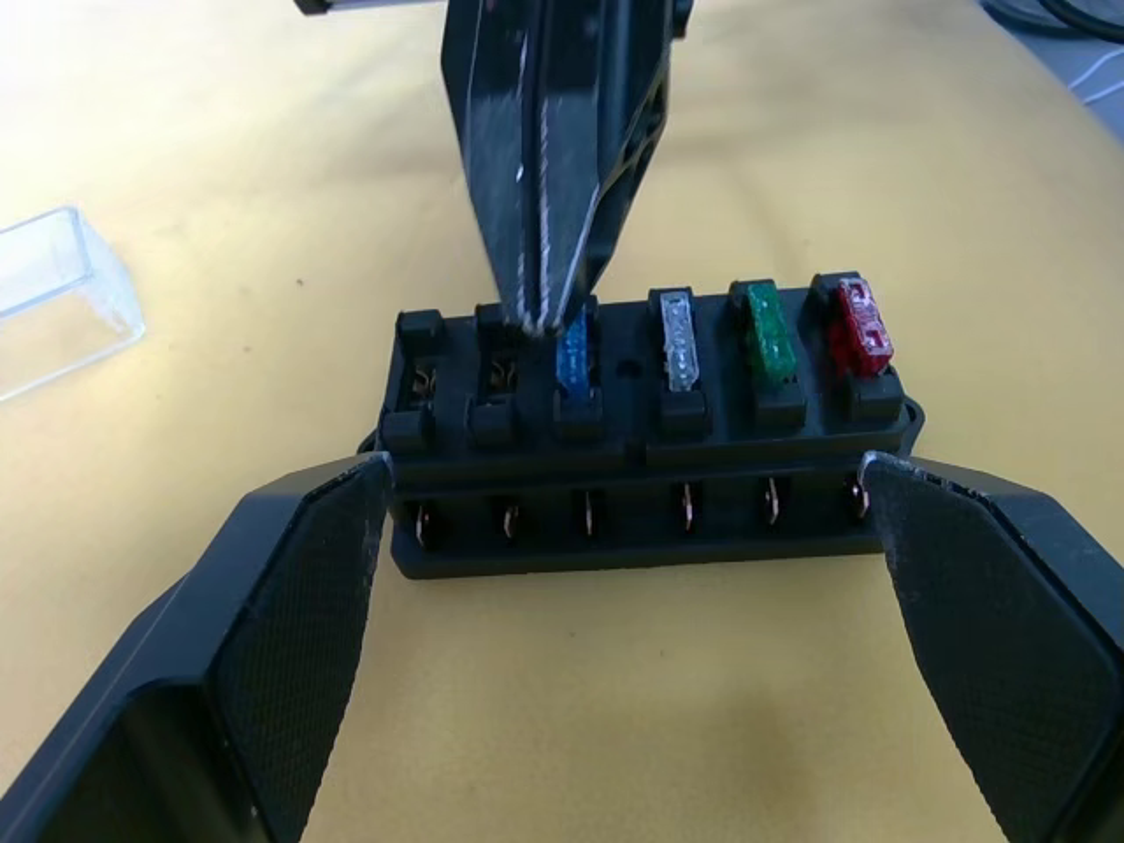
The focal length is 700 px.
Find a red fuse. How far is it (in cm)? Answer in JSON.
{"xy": [861, 343], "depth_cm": 11.4}
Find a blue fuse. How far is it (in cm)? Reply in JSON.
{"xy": [571, 359], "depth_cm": 11.6}
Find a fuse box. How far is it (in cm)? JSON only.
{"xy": [689, 429], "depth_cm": 11.3}
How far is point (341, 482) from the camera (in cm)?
9.1
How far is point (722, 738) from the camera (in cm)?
11.0
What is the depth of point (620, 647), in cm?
12.3
